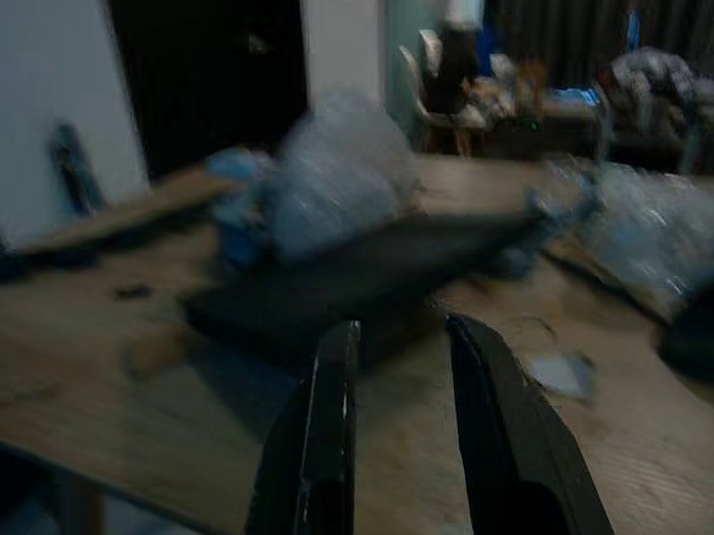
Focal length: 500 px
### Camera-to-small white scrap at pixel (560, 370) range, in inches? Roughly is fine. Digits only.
12

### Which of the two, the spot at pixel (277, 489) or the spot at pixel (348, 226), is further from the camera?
spot at pixel (348, 226)

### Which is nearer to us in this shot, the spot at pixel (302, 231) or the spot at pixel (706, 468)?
spot at pixel (706, 468)

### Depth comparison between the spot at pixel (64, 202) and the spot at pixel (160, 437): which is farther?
spot at pixel (64, 202)

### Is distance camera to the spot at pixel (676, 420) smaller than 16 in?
yes

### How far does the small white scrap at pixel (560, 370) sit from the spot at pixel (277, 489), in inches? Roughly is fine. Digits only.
11

